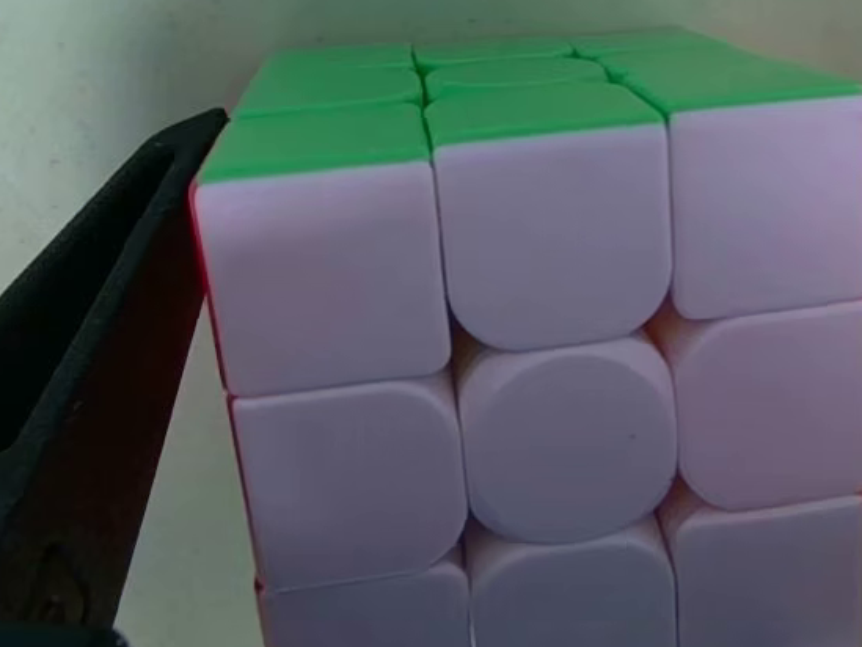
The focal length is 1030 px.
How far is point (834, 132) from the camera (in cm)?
8.7
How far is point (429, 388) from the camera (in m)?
0.086
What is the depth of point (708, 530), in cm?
9.5
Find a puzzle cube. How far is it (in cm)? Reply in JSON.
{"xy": [540, 371], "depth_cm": 8.7}
